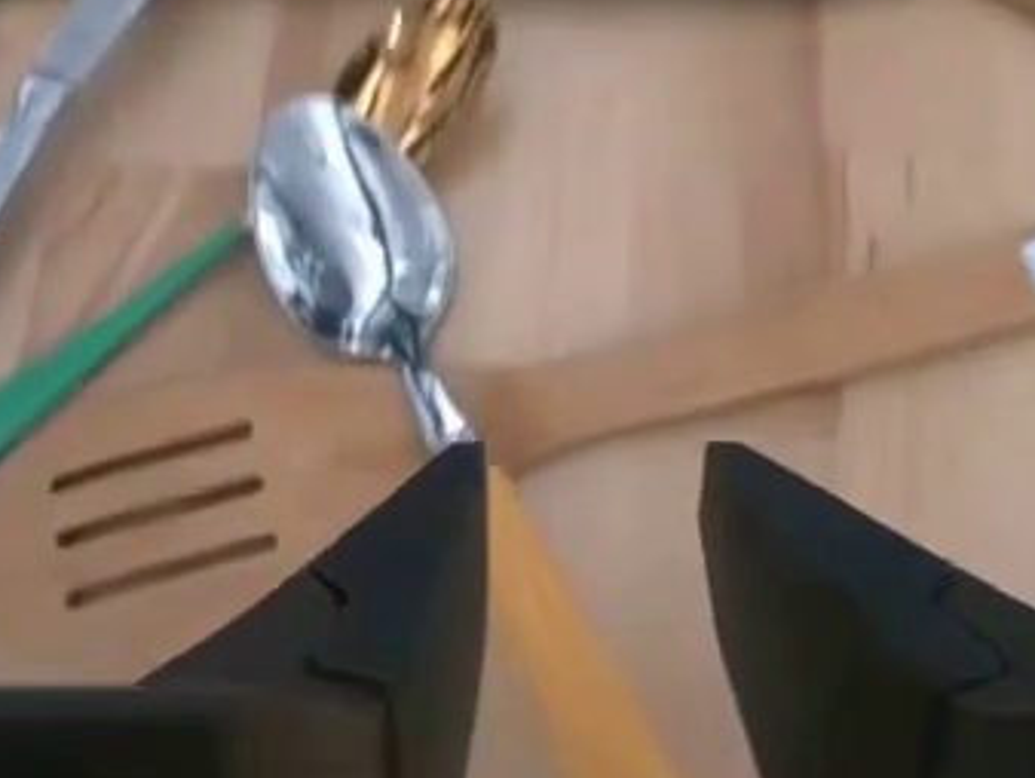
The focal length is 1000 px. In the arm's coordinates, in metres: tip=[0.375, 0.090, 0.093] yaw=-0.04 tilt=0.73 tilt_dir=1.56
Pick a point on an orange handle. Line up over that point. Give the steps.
Orange handle: pixel (574, 672)
Going straight down, the gripper lands at: (579, 585)
Offset right in the image ≈ -0.002 m
Offset up in the image ≈ -0.017 m
Image right, in the arm's axes = (cos(yaw), sin(yaw)) = (cos(-0.04), sin(-0.04)) = (0.999, -0.040)
Image up, in the arm's axes = (-sin(yaw), cos(yaw)) = (0.040, 0.999)
Move = offset right × image right + offset up × image up = -0.002 × (0.999, -0.040) + (-0.017) × (0.040, 0.999) = (-0.003, -0.017) m
Target = tip + move = (0.375, 0.090) + (-0.003, -0.017) = (0.372, 0.073) m
Length of the move = √((-0.003)² + (-0.017)²) = 0.017 m
Lined up before the move (within 0.02 m)? 0.017 < 0.02, so yes
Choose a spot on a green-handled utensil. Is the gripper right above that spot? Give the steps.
Green-handled utensil: pixel (50, 381)
Going straight down, the gripper lands at: (579, 585)
Offset right in the image ≈ -0.119 m
Offset up in the image ≈ 0.044 m
Image right, in the arm's axes = (cos(yaw), sin(yaw)) = (cos(-0.04), sin(-0.04)) = (0.999, -0.040)
Image up, in the arm's axes = (-sin(yaw), cos(yaw)) = (0.040, 0.999)
Move = offset right × image right + offset up × image up = -0.119 × (0.999, -0.040) + 0.044 × (0.040, 0.999) = (-0.117, 0.049) m
Target = tip + move = (0.375, 0.090) + (-0.117, 0.049) = (0.258, 0.139) m
Length of the move = √((-0.117)² + 0.049²) = 0.127 m
Lined up (within 0.02 m)? 0.127 ≥ 0.02, so no
